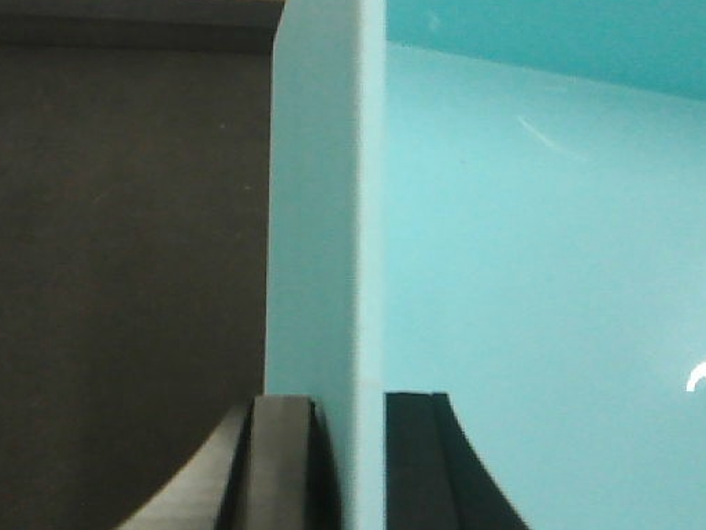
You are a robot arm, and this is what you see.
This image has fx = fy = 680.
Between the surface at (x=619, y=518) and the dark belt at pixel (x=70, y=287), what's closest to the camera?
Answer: The surface at (x=619, y=518)
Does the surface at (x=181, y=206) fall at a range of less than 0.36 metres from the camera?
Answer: No
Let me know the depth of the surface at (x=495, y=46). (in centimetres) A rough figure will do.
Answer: 23 centimetres
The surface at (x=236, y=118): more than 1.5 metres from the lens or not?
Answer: No
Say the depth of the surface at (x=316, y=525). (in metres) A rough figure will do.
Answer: 0.09 metres
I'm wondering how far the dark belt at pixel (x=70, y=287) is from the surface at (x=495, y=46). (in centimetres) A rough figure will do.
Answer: 50 centimetres
